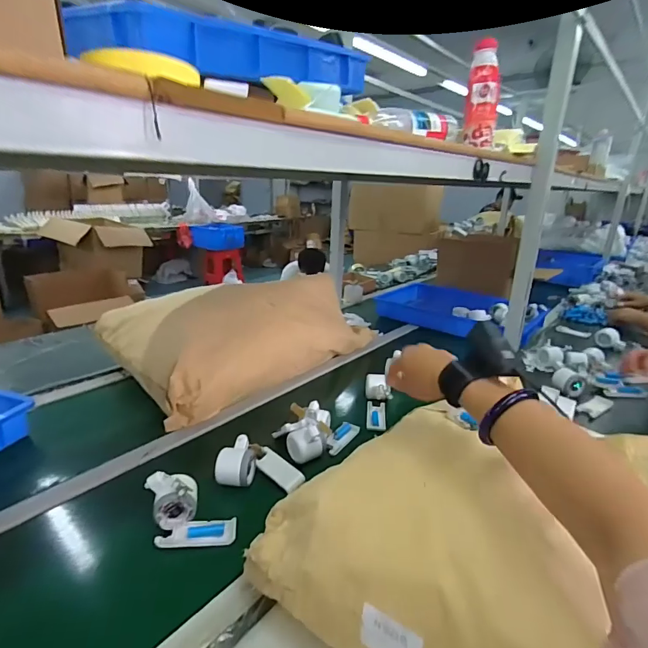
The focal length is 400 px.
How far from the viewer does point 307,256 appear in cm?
245.1

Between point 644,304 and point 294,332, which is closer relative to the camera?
point 294,332

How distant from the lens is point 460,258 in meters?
1.84

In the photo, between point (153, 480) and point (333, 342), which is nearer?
point (153, 480)

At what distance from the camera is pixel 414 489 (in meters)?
0.42

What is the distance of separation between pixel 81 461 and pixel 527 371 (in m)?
1.13

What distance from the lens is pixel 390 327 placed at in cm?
146.6

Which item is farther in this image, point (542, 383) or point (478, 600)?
point (542, 383)

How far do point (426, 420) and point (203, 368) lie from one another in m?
0.46

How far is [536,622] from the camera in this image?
30.7 centimetres

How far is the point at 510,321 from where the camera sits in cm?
114.2

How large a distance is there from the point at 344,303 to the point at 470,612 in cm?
138.0

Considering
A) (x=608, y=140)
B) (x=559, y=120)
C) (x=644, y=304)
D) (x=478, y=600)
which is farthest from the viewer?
(x=608, y=140)

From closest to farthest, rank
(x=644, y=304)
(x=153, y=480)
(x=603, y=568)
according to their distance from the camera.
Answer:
(x=603, y=568), (x=153, y=480), (x=644, y=304)

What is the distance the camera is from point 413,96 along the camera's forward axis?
98.28 inches

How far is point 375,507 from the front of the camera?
43.1cm

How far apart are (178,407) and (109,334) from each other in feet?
1.10

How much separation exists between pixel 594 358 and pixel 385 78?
83.23 inches

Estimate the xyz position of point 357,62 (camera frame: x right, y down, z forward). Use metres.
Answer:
(0.071, -0.549, 0.838)

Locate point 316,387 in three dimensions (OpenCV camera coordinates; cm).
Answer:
(-2.1, 16.8, 105.8)

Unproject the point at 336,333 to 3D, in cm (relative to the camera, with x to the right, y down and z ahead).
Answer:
(3.4, 2.6, 112.6)

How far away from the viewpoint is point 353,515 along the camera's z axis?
43.3cm

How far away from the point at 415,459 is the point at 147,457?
0.51 m
